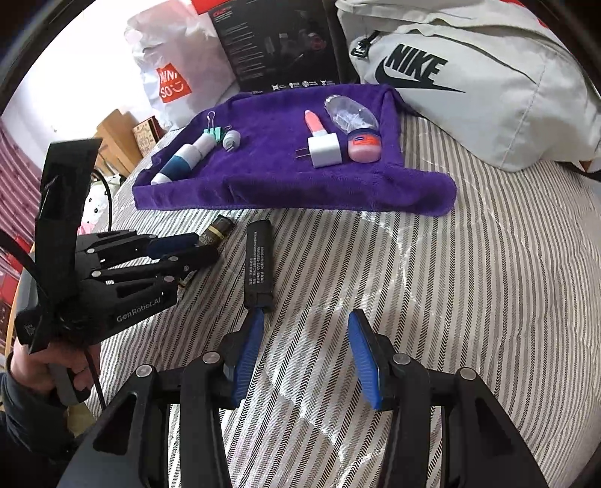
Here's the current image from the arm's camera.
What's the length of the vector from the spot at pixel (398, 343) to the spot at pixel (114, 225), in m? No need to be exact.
0.43 m
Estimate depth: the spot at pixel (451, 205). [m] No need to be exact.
0.15 m
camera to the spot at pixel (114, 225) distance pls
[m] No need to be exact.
0.29 m
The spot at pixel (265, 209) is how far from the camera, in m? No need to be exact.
0.21 m
